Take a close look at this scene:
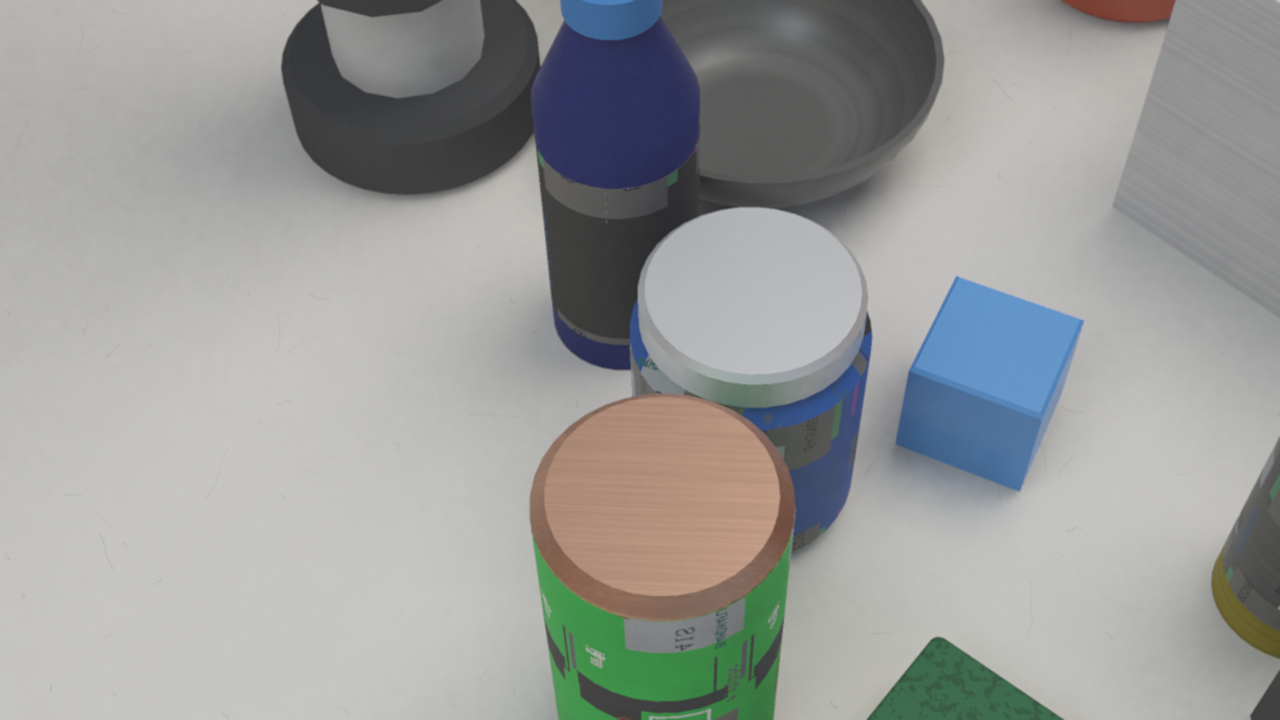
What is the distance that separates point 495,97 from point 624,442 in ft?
0.789

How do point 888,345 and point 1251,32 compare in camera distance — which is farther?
point 888,345

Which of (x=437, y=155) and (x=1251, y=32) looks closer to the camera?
(x=1251, y=32)

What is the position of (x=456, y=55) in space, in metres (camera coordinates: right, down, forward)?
(-0.069, -0.114, 0.605)

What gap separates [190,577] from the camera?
0.526 m

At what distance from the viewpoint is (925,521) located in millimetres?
533

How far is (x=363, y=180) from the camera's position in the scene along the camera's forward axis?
0.620 metres

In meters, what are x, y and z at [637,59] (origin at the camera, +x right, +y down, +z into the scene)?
(-0.001, -0.088, 0.474)

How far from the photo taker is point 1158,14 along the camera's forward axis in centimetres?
66.8

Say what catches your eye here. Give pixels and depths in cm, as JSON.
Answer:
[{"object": "bowl", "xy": [804, 92], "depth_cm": 65.2}, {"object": "can", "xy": [663, 562], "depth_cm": 38.6}]

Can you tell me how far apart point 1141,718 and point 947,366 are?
122 millimetres

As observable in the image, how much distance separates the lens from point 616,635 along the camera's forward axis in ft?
1.285

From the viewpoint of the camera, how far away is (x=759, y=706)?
448 mm

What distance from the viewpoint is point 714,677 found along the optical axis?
1.347ft

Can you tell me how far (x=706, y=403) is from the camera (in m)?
0.414

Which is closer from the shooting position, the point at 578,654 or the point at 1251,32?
the point at 578,654

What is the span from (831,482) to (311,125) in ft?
0.818

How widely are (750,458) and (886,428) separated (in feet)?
0.535
